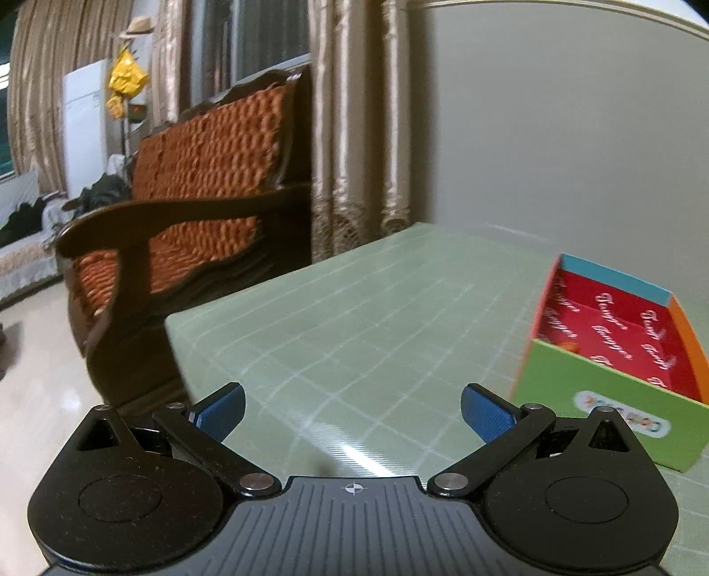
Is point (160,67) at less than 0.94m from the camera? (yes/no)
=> No.
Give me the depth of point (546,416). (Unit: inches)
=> 3.3in.
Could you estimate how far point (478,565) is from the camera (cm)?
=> 3.7cm.
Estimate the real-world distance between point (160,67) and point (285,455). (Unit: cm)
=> 216.4cm.
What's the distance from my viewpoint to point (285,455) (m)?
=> 0.211m.
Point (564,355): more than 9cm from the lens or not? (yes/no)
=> Yes.
